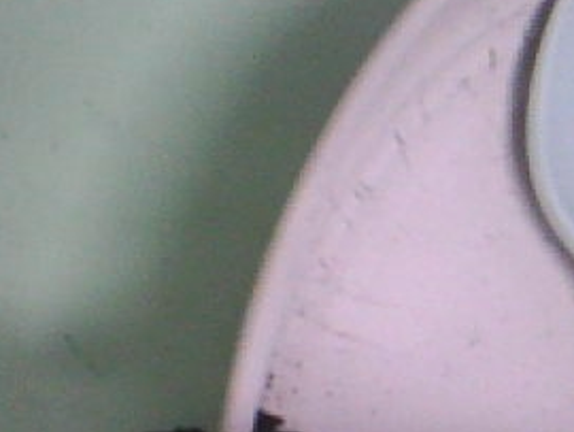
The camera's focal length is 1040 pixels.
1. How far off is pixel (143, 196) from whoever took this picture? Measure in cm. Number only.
15.2
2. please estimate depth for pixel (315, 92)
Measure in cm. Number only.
17.1
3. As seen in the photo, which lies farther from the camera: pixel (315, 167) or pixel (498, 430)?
pixel (498, 430)
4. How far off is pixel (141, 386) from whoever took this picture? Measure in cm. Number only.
14.6
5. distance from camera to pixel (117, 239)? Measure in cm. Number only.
14.9
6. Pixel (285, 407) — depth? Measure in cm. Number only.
14.2
